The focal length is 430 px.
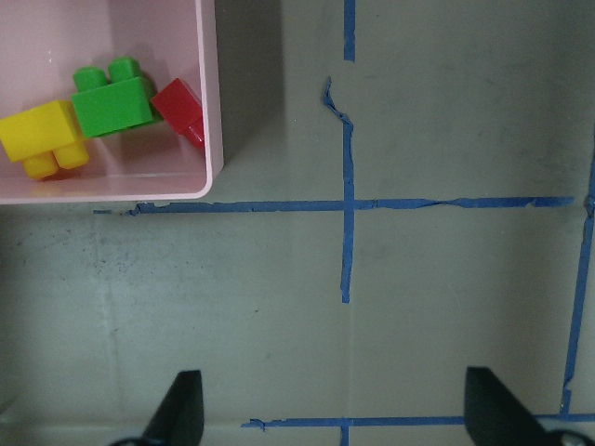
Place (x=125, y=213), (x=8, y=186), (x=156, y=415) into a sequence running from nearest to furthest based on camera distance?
(x=156, y=415) < (x=8, y=186) < (x=125, y=213)

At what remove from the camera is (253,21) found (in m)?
0.39

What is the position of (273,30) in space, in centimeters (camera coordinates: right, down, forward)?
(-2.3, -17.5, 39.1)

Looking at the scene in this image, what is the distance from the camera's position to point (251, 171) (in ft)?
1.37

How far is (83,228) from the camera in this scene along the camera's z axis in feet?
1.41

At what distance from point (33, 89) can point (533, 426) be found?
0.46 metres

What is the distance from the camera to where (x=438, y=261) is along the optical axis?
1.426ft

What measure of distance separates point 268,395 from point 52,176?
309mm

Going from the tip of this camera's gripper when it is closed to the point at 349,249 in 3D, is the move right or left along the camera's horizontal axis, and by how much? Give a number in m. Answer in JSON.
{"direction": "right", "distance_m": 0.038}

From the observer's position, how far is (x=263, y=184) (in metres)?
0.42

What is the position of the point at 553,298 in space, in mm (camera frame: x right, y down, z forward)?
(261, 78, 442)

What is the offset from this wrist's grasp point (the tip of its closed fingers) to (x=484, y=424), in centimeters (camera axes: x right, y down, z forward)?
(4.4, 0.3, -3.1)

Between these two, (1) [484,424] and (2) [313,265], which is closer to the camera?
(1) [484,424]

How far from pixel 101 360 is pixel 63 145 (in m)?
0.23

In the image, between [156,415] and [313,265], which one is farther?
[313,265]

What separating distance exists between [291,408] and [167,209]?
0.816ft

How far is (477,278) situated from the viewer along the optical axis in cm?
43.8

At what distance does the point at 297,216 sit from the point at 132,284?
0.600 feet

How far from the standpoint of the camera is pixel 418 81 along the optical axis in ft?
1.31

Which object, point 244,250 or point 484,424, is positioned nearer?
point 484,424

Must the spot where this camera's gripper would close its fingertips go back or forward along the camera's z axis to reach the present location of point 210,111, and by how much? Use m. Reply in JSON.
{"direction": "forward", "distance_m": 0.175}

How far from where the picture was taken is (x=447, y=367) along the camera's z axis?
457 mm

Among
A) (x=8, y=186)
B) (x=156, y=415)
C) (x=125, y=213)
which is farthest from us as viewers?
(x=125, y=213)

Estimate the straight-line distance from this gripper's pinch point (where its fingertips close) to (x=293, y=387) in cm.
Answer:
32.5

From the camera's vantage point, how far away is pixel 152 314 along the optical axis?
446 mm

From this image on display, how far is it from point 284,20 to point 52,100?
0.23 metres

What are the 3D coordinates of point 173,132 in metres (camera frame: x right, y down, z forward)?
(-0.119, -0.086, 0.409)
